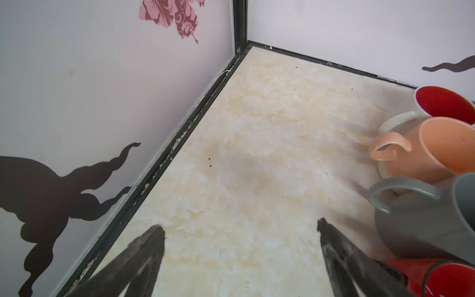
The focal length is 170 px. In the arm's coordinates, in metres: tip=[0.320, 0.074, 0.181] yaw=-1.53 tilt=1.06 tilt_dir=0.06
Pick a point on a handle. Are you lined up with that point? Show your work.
Handle: pixel (398, 182)
Going straight down, the gripper lands at: (242, 251)
Error right in the image ≈ 0.177 m
Error up in the image ≈ 0.055 m
Image right, in the arm's axes = (cos(yaw), sin(yaw)) = (cos(-1.53), sin(-1.53)) = (0.041, -0.999)
Image up, in the arm's axes = (-sin(yaw), cos(yaw)) = (0.999, 0.041)
Move = error right · image right + error up · image up = 0.177 · (0.041, -0.999) + 0.055 · (0.999, 0.041) = (0.062, -0.175) m
New position = tip + move = (0.320, 0.074) + (0.062, -0.175) = (0.382, -0.101) m
Distance to move = √(0.062² + (-0.175)²) = 0.186 m
Lined up (within 0.02 m)? 0.186 ≥ 0.02, so no
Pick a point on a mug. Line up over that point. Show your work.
Mug: pixel (433, 101)
Going straight down, the gripper lands at: (242, 251)
Error right in the image ≈ 0.325 m
Error up in the image ≈ 0.192 m
Image right, in the arm's axes = (cos(yaw), sin(yaw)) = (cos(-1.53), sin(-1.53)) = (0.041, -0.999)
Image up, in the arm's axes = (-sin(yaw), cos(yaw)) = (0.999, 0.041)
Move = error right · image right + error up · image up = 0.325 · (0.041, -0.999) + 0.192 · (0.999, 0.041) = (0.205, -0.317) m
New position = tip + move = (0.320, 0.074) + (0.205, -0.317) = (0.525, -0.243) m
Distance to move = √(0.205² + (-0.317)²) = 0.378 m
Lined up to begin with (within 0.02 m)? 0.378 ≥ 0.02, so no
